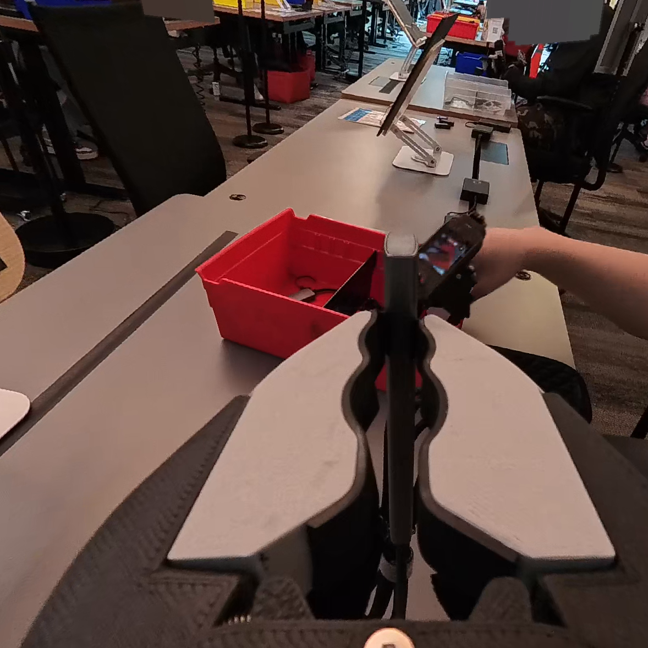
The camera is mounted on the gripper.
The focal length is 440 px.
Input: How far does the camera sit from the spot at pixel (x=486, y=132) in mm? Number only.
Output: 1567
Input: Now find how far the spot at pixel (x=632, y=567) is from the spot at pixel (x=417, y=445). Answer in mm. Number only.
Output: 421
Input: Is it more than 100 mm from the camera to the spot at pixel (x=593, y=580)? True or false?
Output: false
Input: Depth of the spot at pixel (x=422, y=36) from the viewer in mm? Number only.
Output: 2154
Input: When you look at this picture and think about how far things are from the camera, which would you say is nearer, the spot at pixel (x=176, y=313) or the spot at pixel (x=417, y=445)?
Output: spot at pixel (x=417, y=445)
